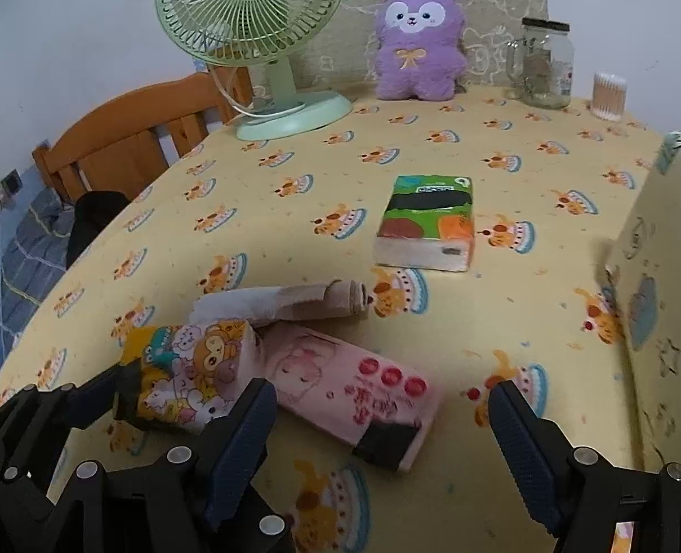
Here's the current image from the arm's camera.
Operator: Estimate the camera's range to the spot at <494, 55>.
[A] 18.3 inches [B] 11.4 inches
Robot: [A] 18.3 inches
Operator: Which one is more in the foreground, the wooden chair at <120, 144> or the purple plush at <418, 40>?
[A] the wooden chair [B] the purple plush
Robot: [B] the purple plush
Operator: What is the distance between the camera and the green desk fan at <255, 20>?
[A] 18.1 inches [B] 11.7 inches
Robot: [B] 11.7 inches
